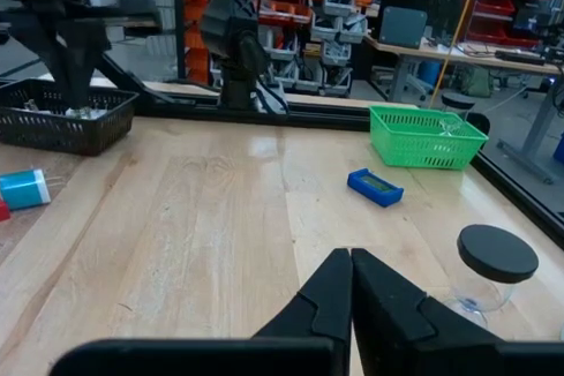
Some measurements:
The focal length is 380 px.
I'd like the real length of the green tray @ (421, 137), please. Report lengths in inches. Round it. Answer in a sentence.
Tip to tip, the green tray @ (421, 137) measures about 6 inches.
